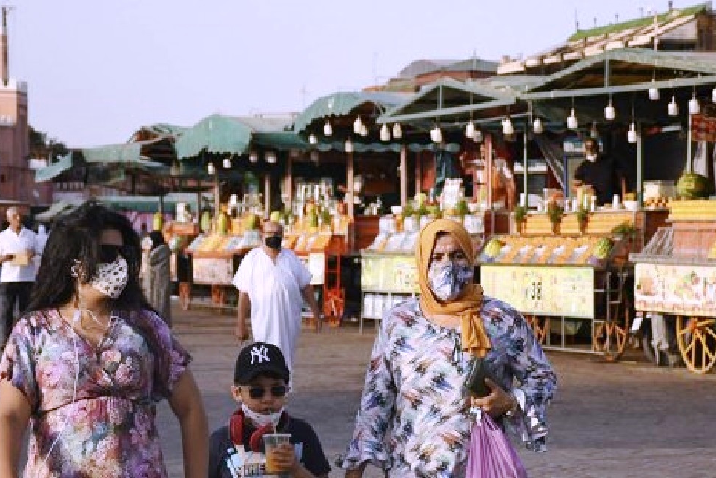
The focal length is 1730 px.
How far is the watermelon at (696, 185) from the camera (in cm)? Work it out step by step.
Endpoints: (676, 186), (712, 186)
Actual size ≈ 38.8 cm
Apparent size = 712 - 676 = 36 px
Depth = focal length × actual size / apparent size = 1730 × 38.8 / 36 = 1864.6 cm
